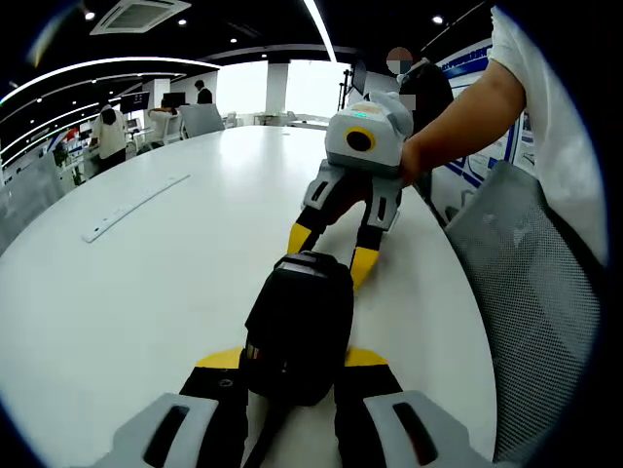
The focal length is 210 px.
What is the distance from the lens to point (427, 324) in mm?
168

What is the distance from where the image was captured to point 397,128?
6.04 inches

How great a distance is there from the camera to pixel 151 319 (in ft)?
0.476

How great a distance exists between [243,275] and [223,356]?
119 mm

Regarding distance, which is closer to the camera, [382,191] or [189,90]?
[382,191]

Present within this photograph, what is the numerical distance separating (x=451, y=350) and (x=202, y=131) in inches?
69.59

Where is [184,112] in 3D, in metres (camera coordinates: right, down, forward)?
(-0.860, -1.005, 1.115)

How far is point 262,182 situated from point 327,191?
245mm

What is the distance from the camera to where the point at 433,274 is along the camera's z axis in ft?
0.748

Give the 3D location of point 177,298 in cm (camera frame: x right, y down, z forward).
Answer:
(-11.7, 4.9, 16.9)

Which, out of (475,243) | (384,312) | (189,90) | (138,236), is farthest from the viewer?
(189,90)

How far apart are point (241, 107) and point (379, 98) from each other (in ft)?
19.770

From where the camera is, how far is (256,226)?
27.6 centimetres

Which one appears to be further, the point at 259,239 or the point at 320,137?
the point at 320,137

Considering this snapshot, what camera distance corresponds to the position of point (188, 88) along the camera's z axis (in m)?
4.033

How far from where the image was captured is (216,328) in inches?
6.01

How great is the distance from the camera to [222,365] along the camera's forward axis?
0.082 meters

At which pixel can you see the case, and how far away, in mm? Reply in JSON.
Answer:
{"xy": [299, 321], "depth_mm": 80}
